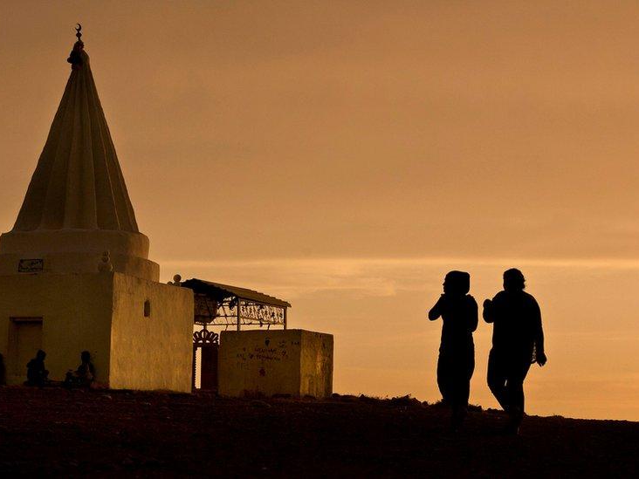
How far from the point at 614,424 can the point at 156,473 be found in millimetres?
8528

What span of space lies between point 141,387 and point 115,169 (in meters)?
6.03

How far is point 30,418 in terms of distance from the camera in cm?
1333

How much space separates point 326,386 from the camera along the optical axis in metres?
30.6

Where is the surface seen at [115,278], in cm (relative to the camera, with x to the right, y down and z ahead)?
(-461, 89, 2441)

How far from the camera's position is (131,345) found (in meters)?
25.0

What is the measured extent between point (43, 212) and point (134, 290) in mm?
3326

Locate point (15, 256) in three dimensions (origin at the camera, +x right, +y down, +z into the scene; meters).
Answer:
(-7.34, 0.40, 25.93)

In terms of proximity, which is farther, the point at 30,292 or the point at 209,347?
the point at 209,347

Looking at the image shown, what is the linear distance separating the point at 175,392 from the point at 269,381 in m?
4.41

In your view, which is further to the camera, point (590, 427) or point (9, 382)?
point (9, 382)

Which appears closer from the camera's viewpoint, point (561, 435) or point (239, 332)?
point (561, 435)

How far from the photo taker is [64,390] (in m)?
19.7

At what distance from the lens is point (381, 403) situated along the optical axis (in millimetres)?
22863

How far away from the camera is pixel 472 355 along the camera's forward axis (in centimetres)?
1368

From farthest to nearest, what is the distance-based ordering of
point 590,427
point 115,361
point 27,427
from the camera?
point 115,361
point 590,427
point 27,427

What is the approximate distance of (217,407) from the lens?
16.5 meters

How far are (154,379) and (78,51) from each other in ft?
28.5

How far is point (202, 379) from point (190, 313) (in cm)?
1005

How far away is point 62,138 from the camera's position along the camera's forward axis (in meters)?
27.4

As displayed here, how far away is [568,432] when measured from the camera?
14.6 meters

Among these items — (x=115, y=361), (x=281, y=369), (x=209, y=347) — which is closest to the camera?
(x=115, y=361)

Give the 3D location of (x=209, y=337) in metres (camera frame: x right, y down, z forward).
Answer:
(-3.85, 3.41, 37.69)
